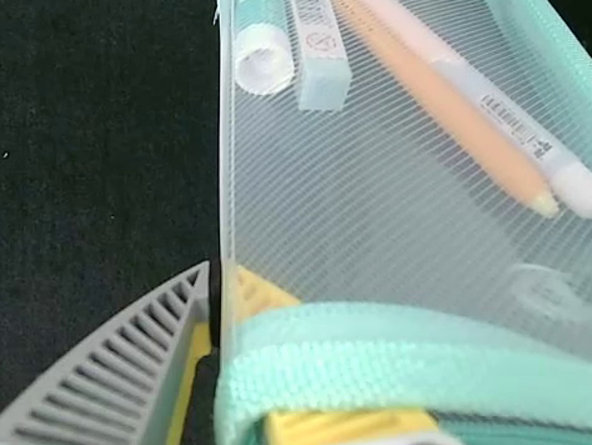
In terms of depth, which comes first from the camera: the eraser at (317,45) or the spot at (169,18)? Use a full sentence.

The nearer to the camera, of the eraser at (317,45) and the spot at (169,18), is the eraser at (317,45).

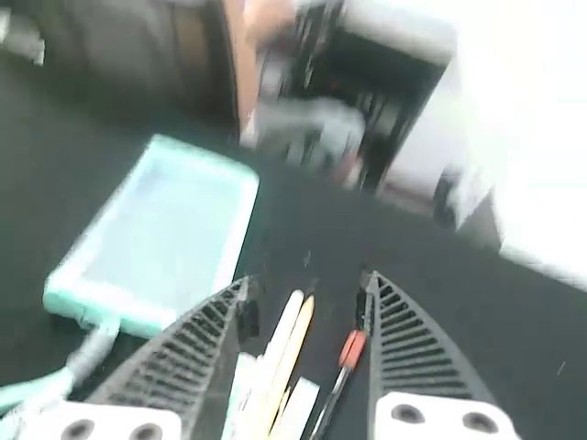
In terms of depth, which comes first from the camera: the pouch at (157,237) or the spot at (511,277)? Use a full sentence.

The nearer to the camera, of the pouch at (157,237) and the spot at (511,277), is the pouch at (157,237).

